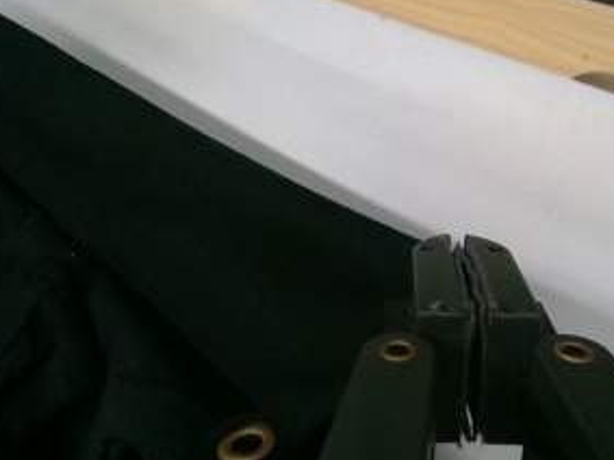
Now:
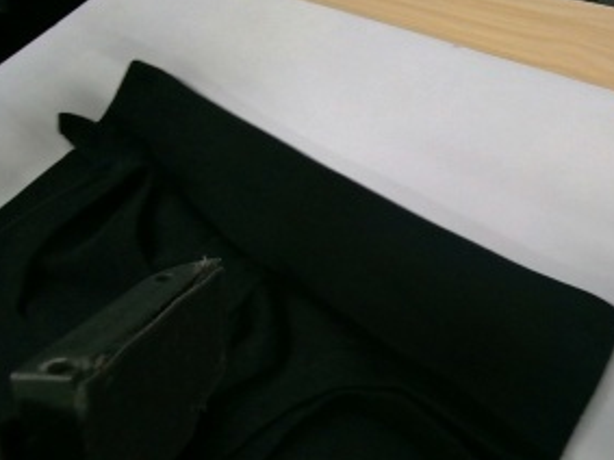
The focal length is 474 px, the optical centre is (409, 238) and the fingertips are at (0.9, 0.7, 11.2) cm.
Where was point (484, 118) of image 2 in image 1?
[409, 90]
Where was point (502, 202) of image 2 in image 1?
[423, 174]
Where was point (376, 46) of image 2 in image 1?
[301, 16]
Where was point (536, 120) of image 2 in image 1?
[459, 93]
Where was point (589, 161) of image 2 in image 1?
[507, 133]
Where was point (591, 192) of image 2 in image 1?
[509, 163]
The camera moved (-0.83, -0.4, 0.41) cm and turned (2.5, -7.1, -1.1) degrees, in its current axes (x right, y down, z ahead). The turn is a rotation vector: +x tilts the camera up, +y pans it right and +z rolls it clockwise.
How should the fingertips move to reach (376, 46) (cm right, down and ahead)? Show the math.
Match in image 1: (301, 16)
Lens distortion: small, but the point shifts too little to triangulate reliably
Depth by eye: about 33.1 cm
Right of the camera = (x - centre x) * depth / focal length = (376 - 409) * 33.1 / 474 = -2.3 cm
Down from the camera = (y - centre y) * depth / focal length = (46 - 238) * 33.1 / 474 = -13.4 cm
Offset = (right, down, depth) - fingertips = (-2.3, -13.4, 33.1) - (0.9, 0.7, 11.2) = (-3.2, -14.1, 21.9) cm
Would closing now pinch that exact spot? no
